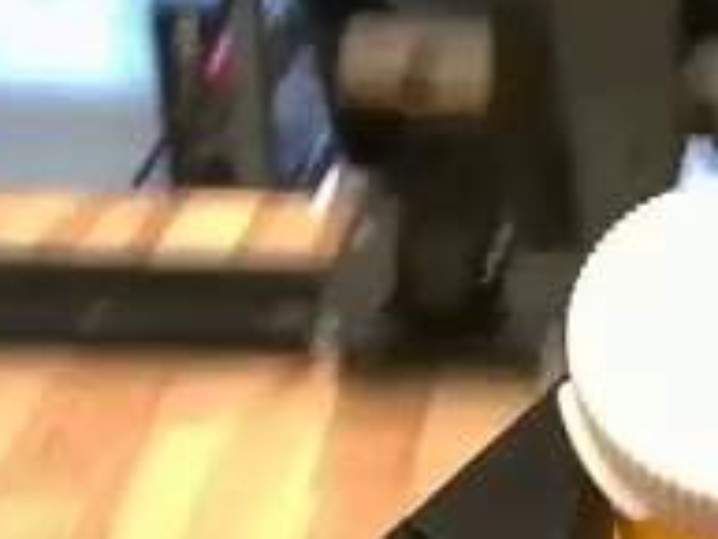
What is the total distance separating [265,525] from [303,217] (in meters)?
0.274

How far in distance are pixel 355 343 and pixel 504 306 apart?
0.075m

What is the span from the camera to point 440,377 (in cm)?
59.6

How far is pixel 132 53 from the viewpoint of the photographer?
3.595 meters

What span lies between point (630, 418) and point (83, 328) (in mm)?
576

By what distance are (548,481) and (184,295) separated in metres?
0.579

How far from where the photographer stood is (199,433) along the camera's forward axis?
0.570 m

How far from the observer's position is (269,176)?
7.156 feet

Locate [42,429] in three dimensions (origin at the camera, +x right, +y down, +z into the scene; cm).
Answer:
(-13.7, 7.1, 58.4)

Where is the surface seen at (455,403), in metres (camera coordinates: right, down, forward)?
(0.047, 0.063, 0.575)

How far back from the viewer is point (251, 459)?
1.802 ft

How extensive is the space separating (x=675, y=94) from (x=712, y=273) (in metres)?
0.097

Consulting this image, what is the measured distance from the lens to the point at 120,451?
563 millimetres

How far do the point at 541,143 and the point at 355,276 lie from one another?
447 millimetres

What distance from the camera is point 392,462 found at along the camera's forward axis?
0.537 m

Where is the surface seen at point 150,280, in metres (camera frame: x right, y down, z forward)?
(-0.104, 0.005, 0.665)

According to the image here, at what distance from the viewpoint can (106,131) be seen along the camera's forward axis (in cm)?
309.0

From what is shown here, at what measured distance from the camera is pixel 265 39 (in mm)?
2095
